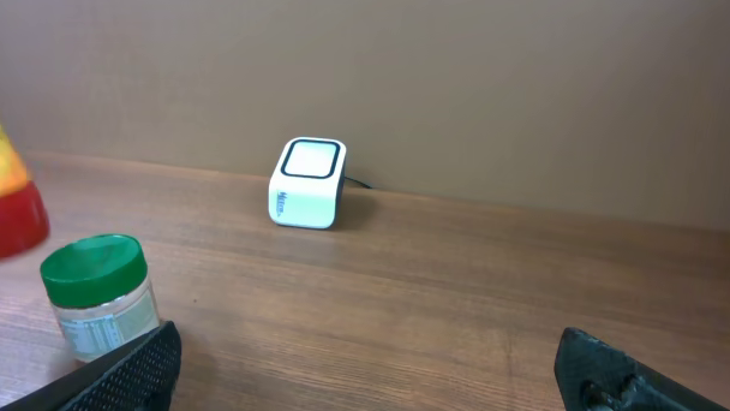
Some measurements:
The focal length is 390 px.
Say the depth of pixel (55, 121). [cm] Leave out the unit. 71.3
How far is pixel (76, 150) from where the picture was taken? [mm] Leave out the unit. 733
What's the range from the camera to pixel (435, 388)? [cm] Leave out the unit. 30.2
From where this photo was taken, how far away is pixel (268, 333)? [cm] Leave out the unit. 34.7
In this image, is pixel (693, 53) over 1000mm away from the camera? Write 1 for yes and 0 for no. 0
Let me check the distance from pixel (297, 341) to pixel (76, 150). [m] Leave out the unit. 0.663
